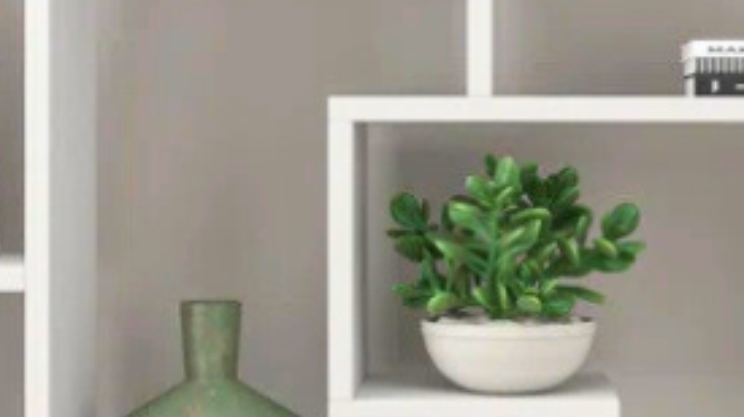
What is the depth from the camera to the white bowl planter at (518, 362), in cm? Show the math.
Opposite edges: (422, 343), (593, 345)
Real size across the line of sight ≈ 15.3 cm
Size in pixels = √((593 - 422)² + (345 - 343)²) = 171 px
Focal length ≈ 2170 px
Depth = focal length × real size / size in pixels = 2170 × 15.3 / 171 = 194.2 cm
